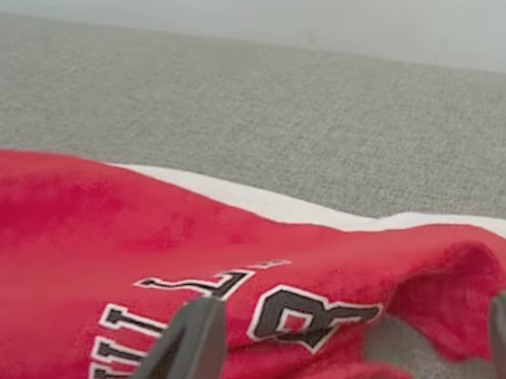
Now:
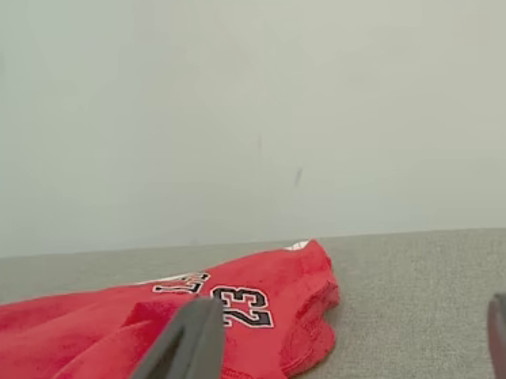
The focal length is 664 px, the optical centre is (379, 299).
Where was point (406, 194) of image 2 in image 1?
out of view
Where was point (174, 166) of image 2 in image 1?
out of view
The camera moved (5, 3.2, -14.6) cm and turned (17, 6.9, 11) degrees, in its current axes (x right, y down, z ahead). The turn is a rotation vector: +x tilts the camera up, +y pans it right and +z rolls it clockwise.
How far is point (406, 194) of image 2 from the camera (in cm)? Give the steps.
In image 1: out of view, so can't triangulate
Estimated depth ~ 65.0 cm
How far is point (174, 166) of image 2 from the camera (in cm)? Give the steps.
In image 1: out of view, so can't triangulate
Estimated depth ~ 65.7 cm
